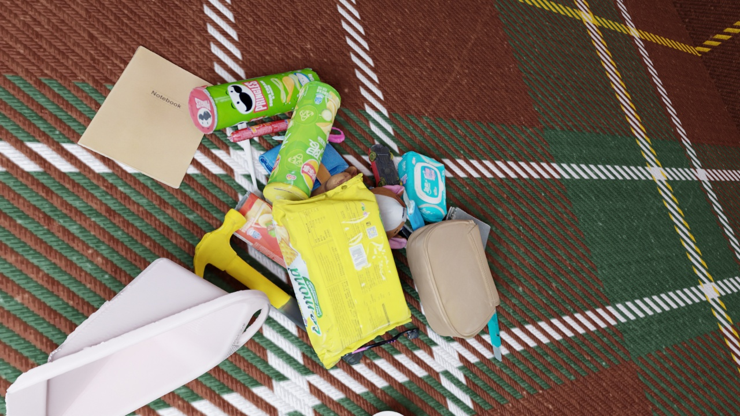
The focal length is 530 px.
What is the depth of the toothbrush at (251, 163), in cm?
87.4
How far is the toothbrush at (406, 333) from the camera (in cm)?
84.9
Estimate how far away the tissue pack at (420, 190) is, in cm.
103.2
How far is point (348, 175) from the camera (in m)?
0.827
